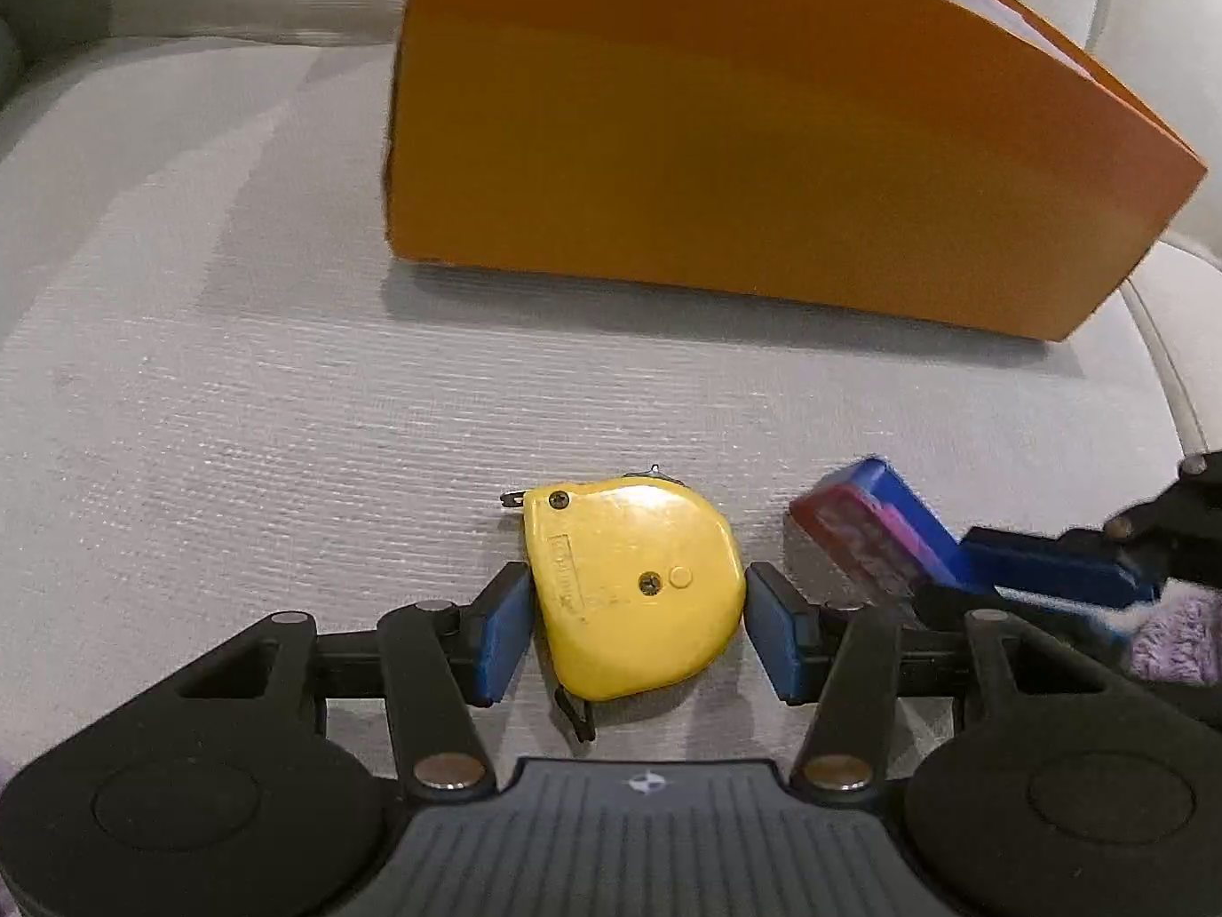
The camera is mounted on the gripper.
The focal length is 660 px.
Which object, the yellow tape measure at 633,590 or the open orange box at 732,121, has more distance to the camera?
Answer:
open orange box
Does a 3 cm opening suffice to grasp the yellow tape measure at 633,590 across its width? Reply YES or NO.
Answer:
NO.
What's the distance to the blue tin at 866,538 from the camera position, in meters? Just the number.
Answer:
0.164
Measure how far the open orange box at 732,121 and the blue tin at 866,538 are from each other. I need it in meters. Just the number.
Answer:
0.117
